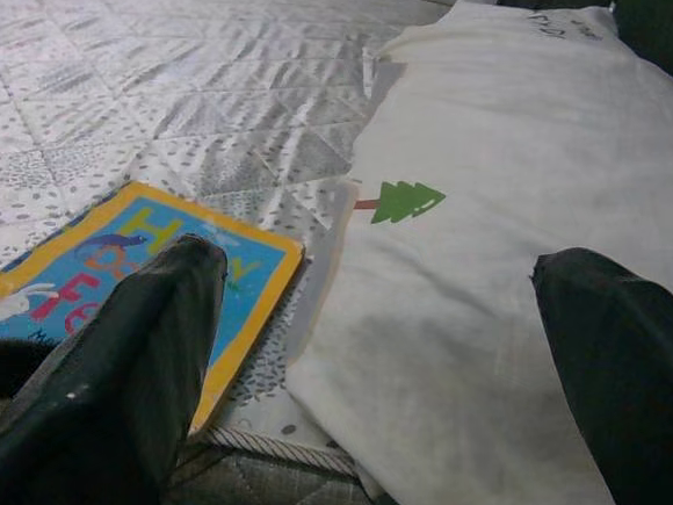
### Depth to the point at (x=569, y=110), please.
30.7 cm

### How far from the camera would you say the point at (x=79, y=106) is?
49.6 cm

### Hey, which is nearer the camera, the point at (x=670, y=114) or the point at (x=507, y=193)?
the point at (x=507, y=193)

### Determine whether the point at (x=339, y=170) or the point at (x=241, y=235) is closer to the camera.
the point at (x=241, y=235)

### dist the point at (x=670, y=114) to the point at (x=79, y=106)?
53.3 cm

